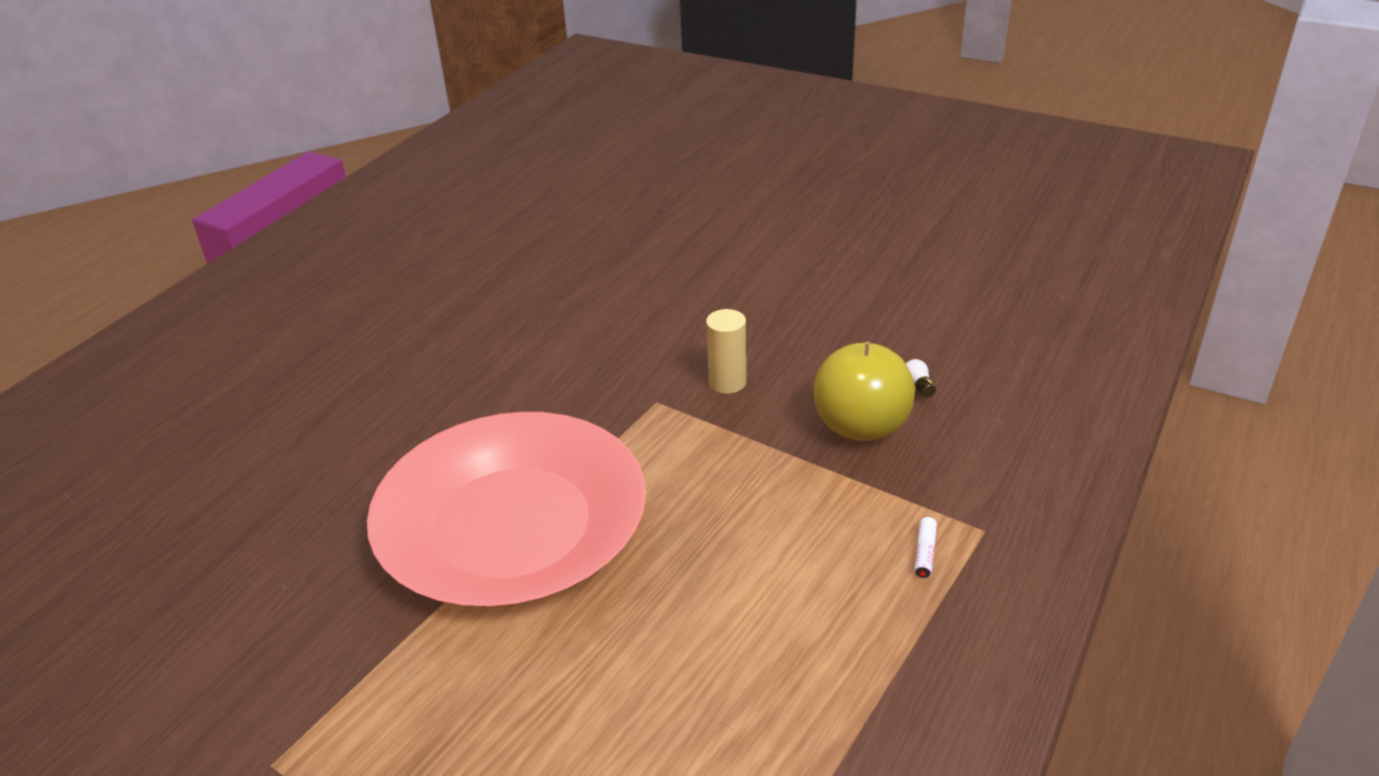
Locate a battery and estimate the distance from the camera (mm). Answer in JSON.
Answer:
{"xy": [925, 548], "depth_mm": 705}

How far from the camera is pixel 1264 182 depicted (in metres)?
1.936

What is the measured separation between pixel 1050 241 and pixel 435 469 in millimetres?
577

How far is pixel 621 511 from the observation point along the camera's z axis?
734 mm

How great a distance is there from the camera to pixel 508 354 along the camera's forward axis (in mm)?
904

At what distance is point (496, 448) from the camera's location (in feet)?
2.607

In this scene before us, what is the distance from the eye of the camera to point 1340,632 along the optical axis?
1738 millimetres

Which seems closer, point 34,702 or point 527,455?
point 34,702

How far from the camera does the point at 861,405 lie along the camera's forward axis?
0.763 metres

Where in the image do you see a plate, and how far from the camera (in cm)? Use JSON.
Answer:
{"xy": [506, 508], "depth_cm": 75.7}

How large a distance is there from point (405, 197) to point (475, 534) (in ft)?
1.623

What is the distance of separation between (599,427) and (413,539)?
0.485 feet

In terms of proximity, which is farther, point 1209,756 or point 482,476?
point 1209,756

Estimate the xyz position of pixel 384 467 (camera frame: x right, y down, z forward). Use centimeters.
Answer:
(-21.6, 5.6, 80.2)

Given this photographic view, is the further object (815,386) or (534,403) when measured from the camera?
(534,403)

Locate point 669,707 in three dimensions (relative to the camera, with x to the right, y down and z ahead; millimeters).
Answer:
(-11, 179, 632)

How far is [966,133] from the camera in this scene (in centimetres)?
118.1

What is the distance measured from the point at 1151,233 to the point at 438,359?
2.078 feet

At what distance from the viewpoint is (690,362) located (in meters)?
0.885
